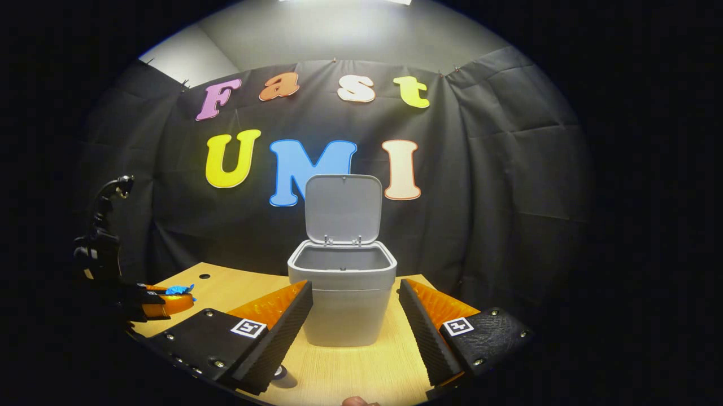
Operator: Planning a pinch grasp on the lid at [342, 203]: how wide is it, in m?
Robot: 0.197
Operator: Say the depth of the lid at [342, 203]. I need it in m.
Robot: 0.455
